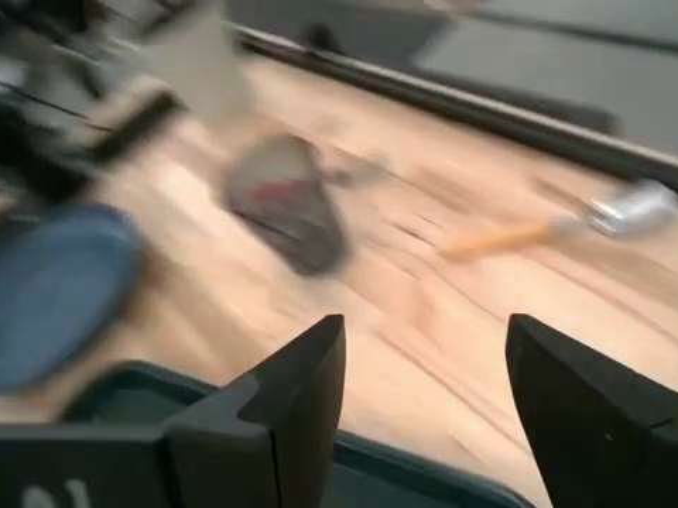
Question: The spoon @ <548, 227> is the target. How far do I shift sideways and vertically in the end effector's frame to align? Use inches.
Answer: 5.4 in right / 2.5 in down.

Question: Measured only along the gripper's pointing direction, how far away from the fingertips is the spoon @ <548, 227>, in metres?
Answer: 0.293 m.

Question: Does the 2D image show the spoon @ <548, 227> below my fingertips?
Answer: No.

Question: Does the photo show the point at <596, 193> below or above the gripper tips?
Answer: Above.

